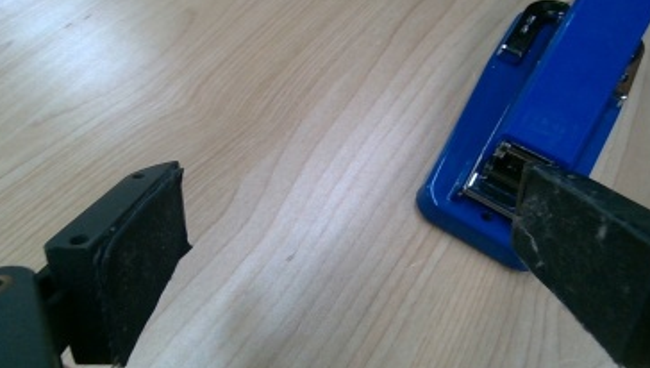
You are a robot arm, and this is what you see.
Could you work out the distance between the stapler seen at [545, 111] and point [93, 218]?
0.131m
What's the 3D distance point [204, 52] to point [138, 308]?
0.147m
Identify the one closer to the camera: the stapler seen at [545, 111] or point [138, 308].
Point [138, 308]
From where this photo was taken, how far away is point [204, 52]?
0.189m
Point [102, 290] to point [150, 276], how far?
0.017m
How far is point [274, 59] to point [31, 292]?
0.152m
